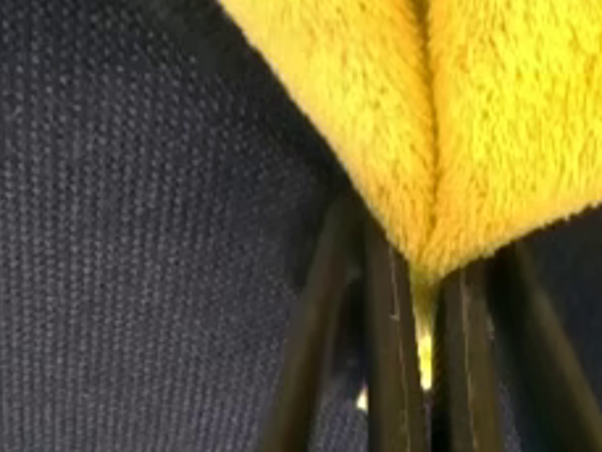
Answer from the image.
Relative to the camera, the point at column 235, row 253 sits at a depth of 132 mm.
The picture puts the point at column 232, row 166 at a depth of 124 mm.
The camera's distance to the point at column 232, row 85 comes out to 118 mm.
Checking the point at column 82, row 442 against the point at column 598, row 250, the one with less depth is the point at column 598, row 250.
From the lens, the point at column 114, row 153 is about 123 mm away.
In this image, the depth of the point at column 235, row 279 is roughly 134 mm.
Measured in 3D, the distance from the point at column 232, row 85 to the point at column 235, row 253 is 27 mm.
